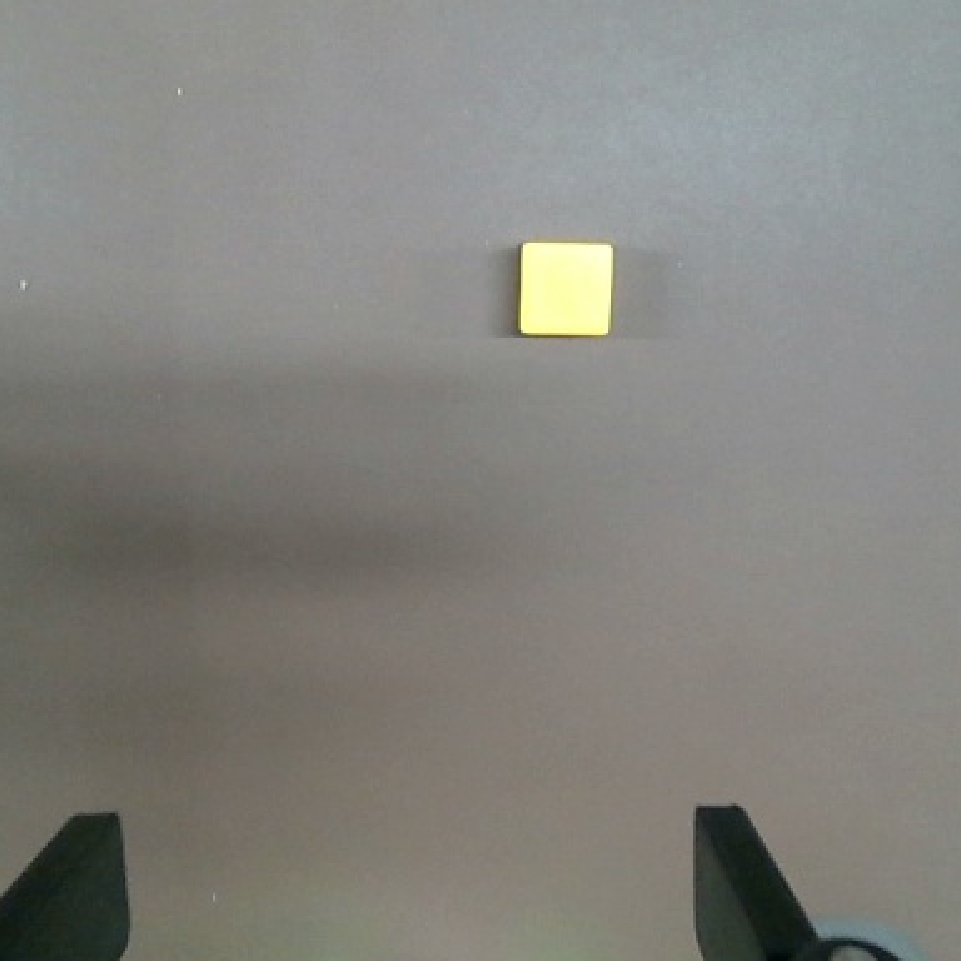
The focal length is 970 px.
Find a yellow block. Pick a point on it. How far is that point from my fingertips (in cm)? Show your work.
Where the fingertips would meet: at (410, 824), depth ≈ 16.4 cm
Yellow block: at (564, 279), depth ≈ 54.1 cm
Ahead = object depth - fingertip depth = 54.1 - 16.4 = 37.7 cm
Right of the fingertips ≈ 6.1 cm
Down from the fingertips ≈ -16.7 cm
Distance = √(ahead² + right² + down²) = √(37.7² + 6.1² + (-16.7)²) = 41.7 cm
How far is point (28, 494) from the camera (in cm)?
63.0
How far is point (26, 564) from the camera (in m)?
0.64
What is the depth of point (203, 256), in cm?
58.7
